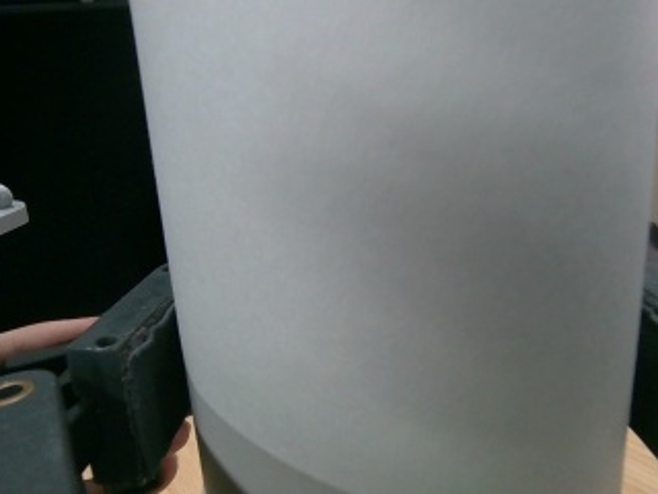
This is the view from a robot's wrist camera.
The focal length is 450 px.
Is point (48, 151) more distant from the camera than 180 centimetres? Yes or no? No
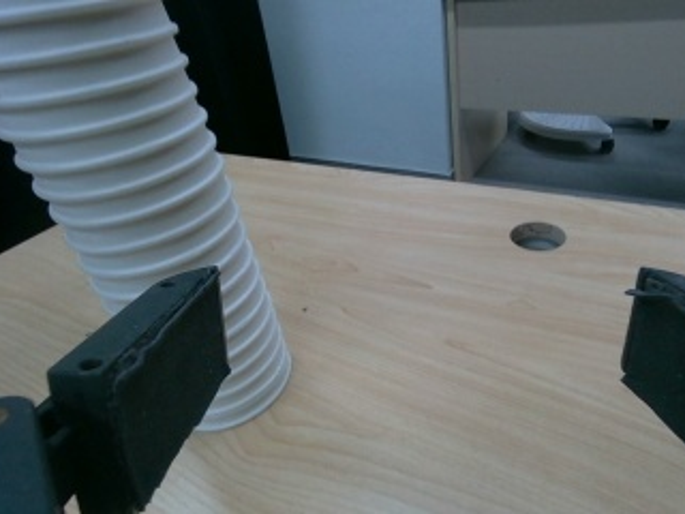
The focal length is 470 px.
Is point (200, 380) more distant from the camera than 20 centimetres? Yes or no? No
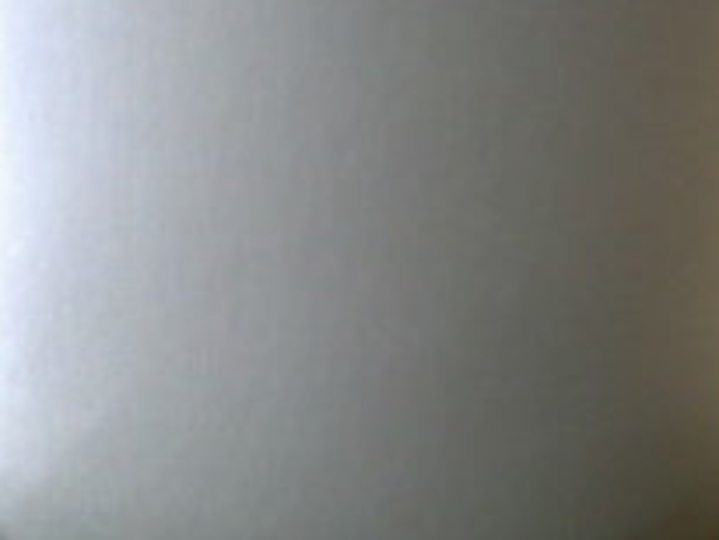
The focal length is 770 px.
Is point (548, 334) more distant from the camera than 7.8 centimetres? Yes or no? No
